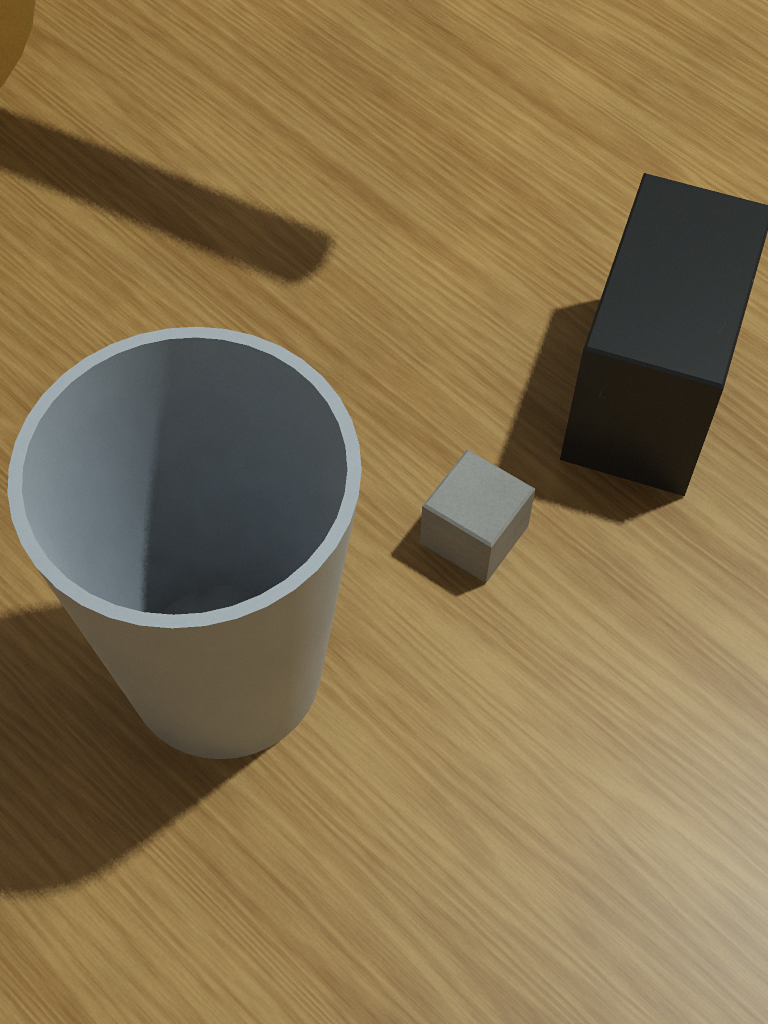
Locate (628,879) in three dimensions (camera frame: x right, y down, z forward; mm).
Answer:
(62, 93, 381)

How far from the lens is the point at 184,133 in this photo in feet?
1.660

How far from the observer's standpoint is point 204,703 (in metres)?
0.349

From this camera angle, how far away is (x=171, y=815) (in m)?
0.388

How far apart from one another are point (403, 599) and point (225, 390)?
0.097m

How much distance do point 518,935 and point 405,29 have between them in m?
0.319

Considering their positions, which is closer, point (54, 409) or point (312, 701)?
point (54, 409)

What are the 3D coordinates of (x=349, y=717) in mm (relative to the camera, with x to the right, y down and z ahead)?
(-9, 55, 402)

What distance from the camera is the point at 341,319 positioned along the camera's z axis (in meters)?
0.468

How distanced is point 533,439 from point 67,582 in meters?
0.182

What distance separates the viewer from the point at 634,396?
0.404m

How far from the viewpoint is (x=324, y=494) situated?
351 millimetres

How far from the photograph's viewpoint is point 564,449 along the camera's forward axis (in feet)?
1.432

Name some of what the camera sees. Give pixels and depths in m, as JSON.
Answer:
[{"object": "cup", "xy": [194, 526], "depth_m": 0.392}]

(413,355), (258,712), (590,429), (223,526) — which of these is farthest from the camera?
(413,355)

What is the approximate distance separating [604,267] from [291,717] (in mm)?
186

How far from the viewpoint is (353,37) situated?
0.529 m

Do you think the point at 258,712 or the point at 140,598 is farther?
the point at 140,598
